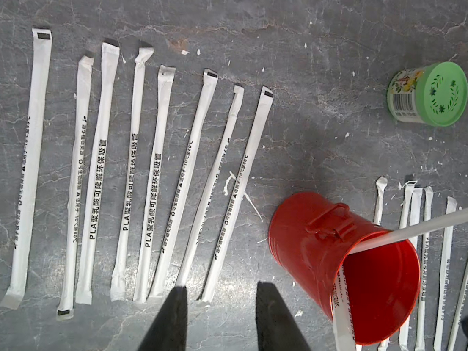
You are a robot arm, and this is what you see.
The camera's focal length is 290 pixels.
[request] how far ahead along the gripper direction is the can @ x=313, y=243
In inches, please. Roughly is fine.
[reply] 5 inches
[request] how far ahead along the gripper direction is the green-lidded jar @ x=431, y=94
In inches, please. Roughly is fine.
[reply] 10 inches
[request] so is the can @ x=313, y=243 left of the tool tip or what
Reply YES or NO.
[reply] NO
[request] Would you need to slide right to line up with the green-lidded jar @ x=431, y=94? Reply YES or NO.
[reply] YES
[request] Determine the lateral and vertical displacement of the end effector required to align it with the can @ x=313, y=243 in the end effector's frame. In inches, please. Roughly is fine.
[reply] right 3 inches / down 4 inches
